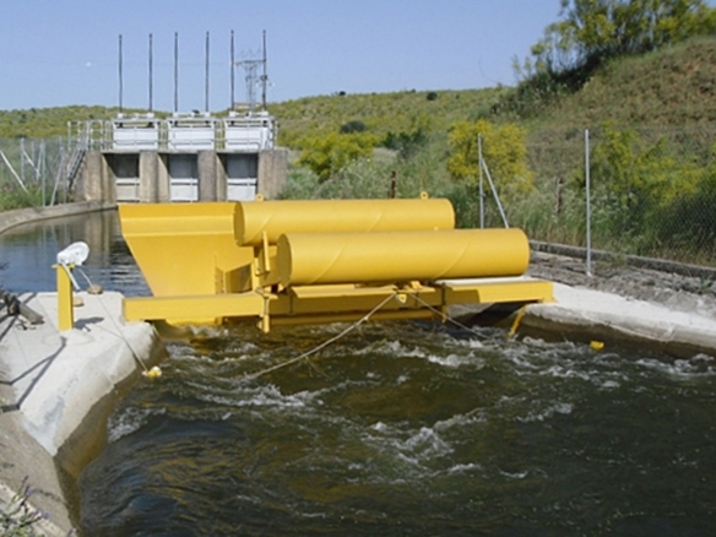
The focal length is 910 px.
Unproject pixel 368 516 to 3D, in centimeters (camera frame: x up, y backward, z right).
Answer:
(-159, -583, 7)

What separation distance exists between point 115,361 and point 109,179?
29.1 m

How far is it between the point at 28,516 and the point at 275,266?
5.29 metres

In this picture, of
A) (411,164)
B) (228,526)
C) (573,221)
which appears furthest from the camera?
(411,164)

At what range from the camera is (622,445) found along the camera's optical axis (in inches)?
288

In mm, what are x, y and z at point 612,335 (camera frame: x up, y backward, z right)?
(-782, -10746, 2976)

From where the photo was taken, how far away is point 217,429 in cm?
748

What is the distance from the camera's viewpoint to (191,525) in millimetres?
5646

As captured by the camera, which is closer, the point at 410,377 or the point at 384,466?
the point at 384,466

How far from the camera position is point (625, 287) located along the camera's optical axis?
39.6ft

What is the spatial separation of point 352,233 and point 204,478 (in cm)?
300

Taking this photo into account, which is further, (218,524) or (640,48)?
(640,48)

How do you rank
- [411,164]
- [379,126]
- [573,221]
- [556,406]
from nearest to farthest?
[556,406] → [573,221] → [411,164] → [379,126]

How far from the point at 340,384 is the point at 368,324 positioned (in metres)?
2.57

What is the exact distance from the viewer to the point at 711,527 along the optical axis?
5858 mm

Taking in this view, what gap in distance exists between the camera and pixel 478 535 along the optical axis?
563 centimetres

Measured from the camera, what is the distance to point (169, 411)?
785 cm

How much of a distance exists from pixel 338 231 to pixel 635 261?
201 inches

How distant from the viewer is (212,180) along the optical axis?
35683mm

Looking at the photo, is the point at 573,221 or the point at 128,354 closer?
the point at 128,354

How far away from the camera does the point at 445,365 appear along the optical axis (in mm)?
9698

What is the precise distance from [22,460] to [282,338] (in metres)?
5.74

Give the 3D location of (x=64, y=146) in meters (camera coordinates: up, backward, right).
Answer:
(4.54, -33.52, -10.92)
